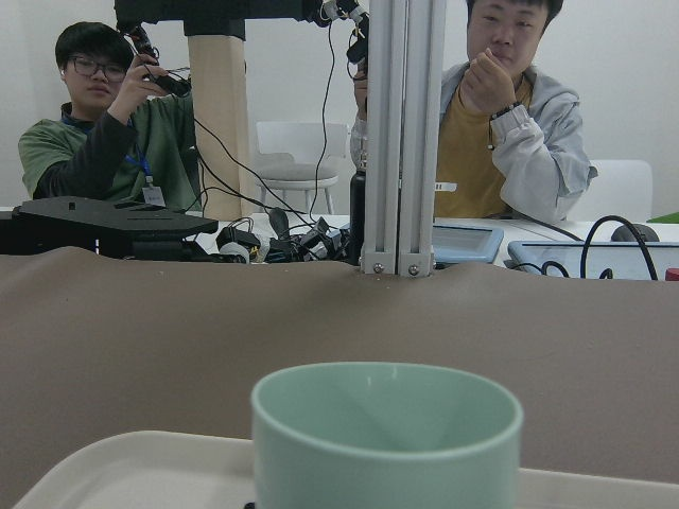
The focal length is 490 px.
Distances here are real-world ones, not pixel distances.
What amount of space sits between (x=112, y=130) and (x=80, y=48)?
425mm

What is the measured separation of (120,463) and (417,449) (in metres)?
0.138

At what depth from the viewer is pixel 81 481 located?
0.214 metres

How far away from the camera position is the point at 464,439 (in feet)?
0.610

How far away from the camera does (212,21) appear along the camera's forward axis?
3.421 ft

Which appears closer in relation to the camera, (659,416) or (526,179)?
(659,416)

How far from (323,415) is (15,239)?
0.590 metres

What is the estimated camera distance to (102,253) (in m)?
0.579

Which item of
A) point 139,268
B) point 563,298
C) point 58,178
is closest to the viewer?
point 563,298

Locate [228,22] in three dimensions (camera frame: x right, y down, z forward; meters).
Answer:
(-0.235, -0.496, 1.041)

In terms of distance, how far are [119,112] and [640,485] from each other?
47.28 inches

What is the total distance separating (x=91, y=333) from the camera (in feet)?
1.207

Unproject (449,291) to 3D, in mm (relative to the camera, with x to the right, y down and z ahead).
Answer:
(97, 30, 439)

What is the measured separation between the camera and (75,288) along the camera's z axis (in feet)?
1.480

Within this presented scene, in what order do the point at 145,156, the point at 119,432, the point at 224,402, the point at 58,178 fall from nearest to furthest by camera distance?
1. the point at 119,432
2. the point at 224,402
3. the point at 58,178
4. the point at 145,156

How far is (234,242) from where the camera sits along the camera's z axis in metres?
0.677

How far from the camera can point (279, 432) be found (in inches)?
5.15

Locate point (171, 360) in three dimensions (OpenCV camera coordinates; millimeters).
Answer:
(-113, 69, 330)

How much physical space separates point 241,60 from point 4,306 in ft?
2.792

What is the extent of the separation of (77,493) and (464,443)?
0.535 ft

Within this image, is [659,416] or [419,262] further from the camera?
[419,262]

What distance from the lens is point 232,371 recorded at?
316 millimetres

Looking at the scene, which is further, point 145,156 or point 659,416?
point 145,156
